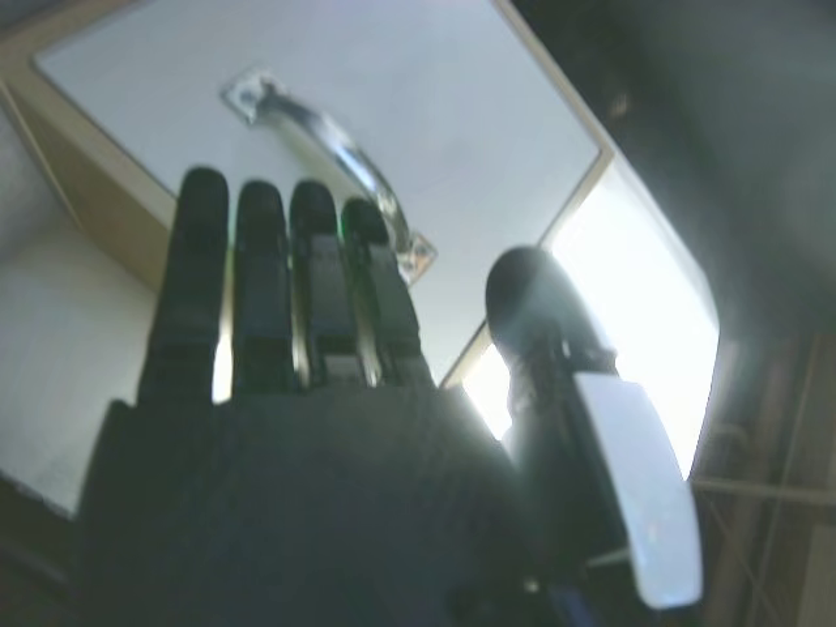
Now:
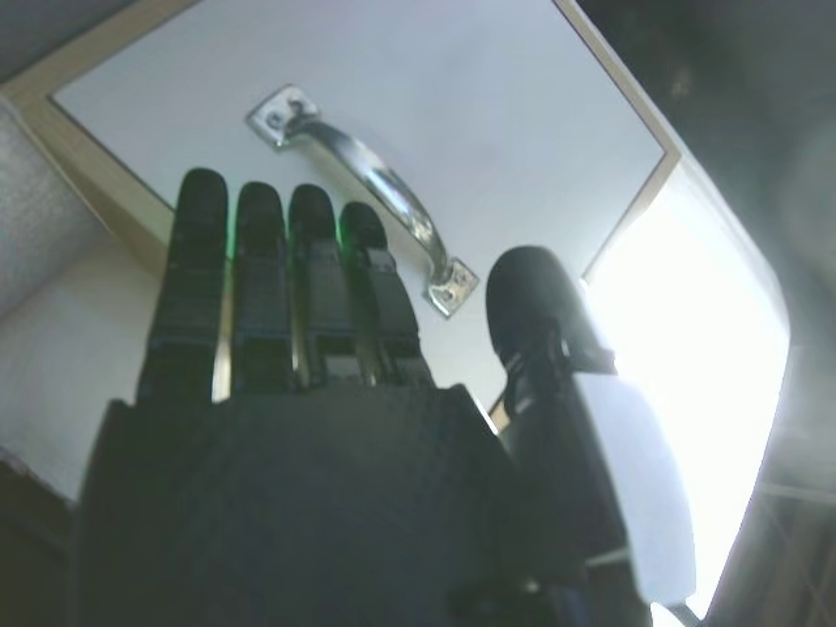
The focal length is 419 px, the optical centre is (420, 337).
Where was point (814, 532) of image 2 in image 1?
[751, 524]
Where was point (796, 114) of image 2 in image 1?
[717, 133]
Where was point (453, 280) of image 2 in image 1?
[414, 251]
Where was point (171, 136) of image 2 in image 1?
[150, 106]
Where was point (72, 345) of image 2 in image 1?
[26, 327]
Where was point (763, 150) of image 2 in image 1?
[690, 165]
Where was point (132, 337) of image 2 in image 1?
[90, 320]
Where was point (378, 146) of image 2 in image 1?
[345, 124]
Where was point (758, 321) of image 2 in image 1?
[690, 319]
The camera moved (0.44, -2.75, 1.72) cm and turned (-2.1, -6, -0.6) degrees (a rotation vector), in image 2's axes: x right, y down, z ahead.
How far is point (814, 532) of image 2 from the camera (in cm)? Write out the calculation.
Match in image 1: (751, 524)
Lens distortion: too large to triangulate
Estimated depth ≈ 190.1 cm
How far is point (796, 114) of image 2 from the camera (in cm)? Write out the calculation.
Match in image 1: (717, 133)
Lens distortion: too large to triangulate
Estimated depth ≈ 62.7 cm
